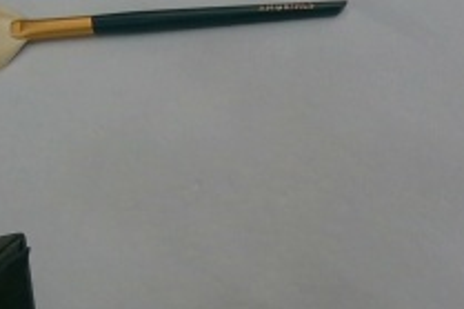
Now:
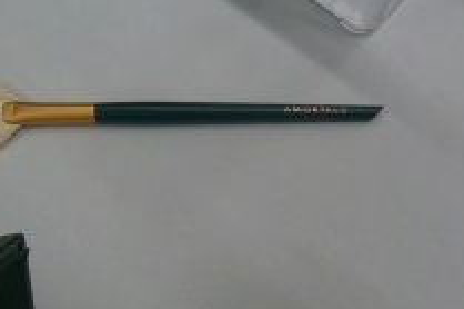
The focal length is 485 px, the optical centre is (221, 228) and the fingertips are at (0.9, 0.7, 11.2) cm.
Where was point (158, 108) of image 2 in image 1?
[149, 16]
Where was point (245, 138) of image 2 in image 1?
[226, 38]
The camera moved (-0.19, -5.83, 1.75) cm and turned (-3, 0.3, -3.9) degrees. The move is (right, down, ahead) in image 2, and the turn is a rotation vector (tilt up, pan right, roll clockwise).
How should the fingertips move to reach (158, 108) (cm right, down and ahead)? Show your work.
Match in image 1: (149, 16)
Lens distortion: small
Without the rotation = (149, 16) rotated by (3, -0.3, 3.9) degrees = (160, -20)
Disparity in y = -20 − 108 = -128 px
Pixels from centre = -20 − 228 = -248 px
Depth = (focal length × move down − pixels from centre × move ahead) / disparity = (485 × (-5.83) − (-248) × 1.75) / (-128) = (-2827.55 − (-434)) / (-128) = -2393.55 / (-128) = 18.7 cm
Right of the camera = (x − centre x) × depth / focal length = (158 − 221) × 18.7 / 485 = -2.4 cm
Down from the camera = (y − centre y) × depth / focal length = (108 − 228) × 18.7 / 485 = -4.6 cm
Offset = (right, down, depth) − fingertips = (-2.4, -4.6, 18.7) − (0.9, 0.7, 11.2) = (-3.3, -5.3, 7.5) cm
Would the fingertips close on that exact spot? no
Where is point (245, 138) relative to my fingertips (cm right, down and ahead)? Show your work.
Match in image 1: (226, 38)
Lens distortion: small
Without the rotation = (226, 38) rotated by (3, -0.3, 3.9) degrees = (238, 9)
Disparity in y = 9 − 138 = -129 px
Pixels from centre = 9 − 228 = -219 px
Depth = (focal length × move down − pixels from centre × move ahead) / disparity = (485 × (-5.83) − (-219) × 1.75) / (-129) = (-2827.55 − (-383.25)) / (-129) = -2444.3 / (-129) = 18.9 cm
Right of the camera = (x − centre x) × depth / focal length = (245 − 221) × 18.9 / 485 = 0.9 cm
Down from the camera = (y − centre y) × depth / focal length = (138 − 228) × 18.9 / 485 = -3.5 cm
Offset = (right, down, depth) − fingertips = (0.9, -3.5, 18.9) − (0.9, 0.7, 11.2) = (0.0, -4.2, 7.7) cm
Would the fingertips close on that exact spot? no
